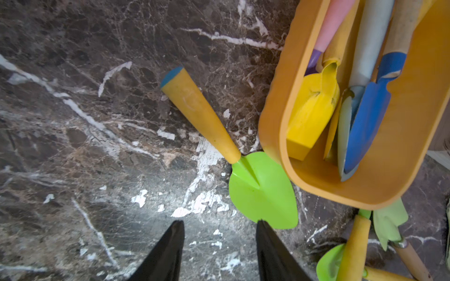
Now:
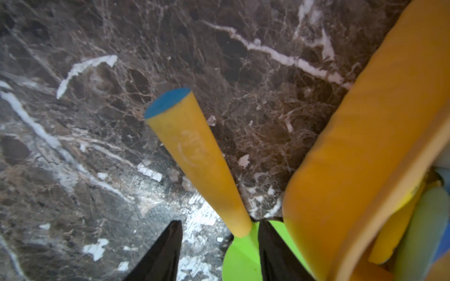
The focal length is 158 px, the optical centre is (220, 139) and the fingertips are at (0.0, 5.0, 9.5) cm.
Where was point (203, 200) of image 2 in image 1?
[205, 147]
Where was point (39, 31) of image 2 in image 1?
[82, 56]
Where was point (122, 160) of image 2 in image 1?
[146, 129]
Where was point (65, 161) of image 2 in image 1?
[110, 138]
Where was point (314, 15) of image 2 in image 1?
[248, 9]
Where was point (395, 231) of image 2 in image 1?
[333, 130]
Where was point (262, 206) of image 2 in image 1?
[246, 143]
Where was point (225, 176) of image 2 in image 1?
[215, 116]
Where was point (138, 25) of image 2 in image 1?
[141, 39]
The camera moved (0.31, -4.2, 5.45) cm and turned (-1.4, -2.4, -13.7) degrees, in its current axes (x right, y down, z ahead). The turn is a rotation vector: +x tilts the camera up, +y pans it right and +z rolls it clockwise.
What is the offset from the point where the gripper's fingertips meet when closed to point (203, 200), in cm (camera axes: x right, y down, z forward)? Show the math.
Match in image 1: (205, 147)
Lens distortion: small
Corrected for the turn = (205, 147) rotated by (1.4, 2.4, 13.7) degrees = (211, 140)
Shift in y = 140 − 200 = -60 px
Pixels from centre = 140 − 139 = 1 px
Depth = (focal length × move down − pixels from centre × move ahead) ÷ shift = (158 × (-4.2) − 1 × 5.45) ÷ (-60) = (-663.6 − 5.45) ÷ (-60) = -669.05 ÷ (-60) = 11.2 cm
Right of the camera ≈ -1.2 cm
Down from the camera ≈ 4.0 cm
From the fingertips = (right, down, depth) − fingertips = (-1.2, 4.0, 11.2) − (0.0, 5.0, 9.5) = (-1.2, -1.0, 1.7) cm
Between the fingers? no
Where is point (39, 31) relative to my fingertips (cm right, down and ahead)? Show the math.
Match in image 1: (82, 56)
Lens distortion: small
Corrected for the turn = (82, 56) rotated by (1.4, 2.4, 13.7) degrees = (114, 25)
Shift in x = 114 − 39 = 75 px
Pixels from centre = 114 − 220 = -106 px
Depth = (focal length × move right − pixels from centre × move ahead) ÷ shift = (158 × 0.31 − (-106) × 5.45) ÷ 75 = (48.98 − (-577.7)) ÷ 75 = 626.68 ÷ 75 = 8.4 cm
Right of the camera ≈ -9.6 cm
Down from the camera ≈ -5.4 cm
From the fingertips = (right, down, depth) − fingertips = (-9.6, -5.4, 8.4) − (0.0, 5.0, 9.5) = (-9.6, -10.4, -1.1) cm
Between the fingers? no
